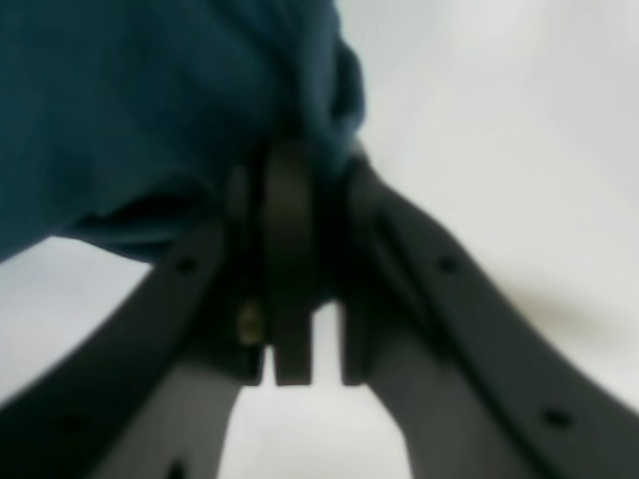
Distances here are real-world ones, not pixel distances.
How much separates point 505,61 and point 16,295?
172mm

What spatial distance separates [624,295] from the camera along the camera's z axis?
0.515 ft

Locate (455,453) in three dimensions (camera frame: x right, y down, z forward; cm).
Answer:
(1.6, 2.6, 7.1)

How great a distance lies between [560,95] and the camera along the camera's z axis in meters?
0.16

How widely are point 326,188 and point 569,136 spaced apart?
88 millimetres

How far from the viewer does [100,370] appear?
65 mm

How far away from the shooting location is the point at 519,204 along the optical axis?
16.3 centimetres

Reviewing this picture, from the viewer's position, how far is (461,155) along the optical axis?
166mm

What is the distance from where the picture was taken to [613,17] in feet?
0.52

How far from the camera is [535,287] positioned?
0.531 feet

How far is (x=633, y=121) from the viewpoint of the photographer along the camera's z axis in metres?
0.16

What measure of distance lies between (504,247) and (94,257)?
12.8 centimetres

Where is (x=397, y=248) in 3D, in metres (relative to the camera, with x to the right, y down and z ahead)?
(0.012, 0.001, 0.088)

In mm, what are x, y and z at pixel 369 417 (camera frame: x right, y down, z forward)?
(14, 51, 171)

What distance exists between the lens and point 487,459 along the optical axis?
0.06 meters

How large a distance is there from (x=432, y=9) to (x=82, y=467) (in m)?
0.15
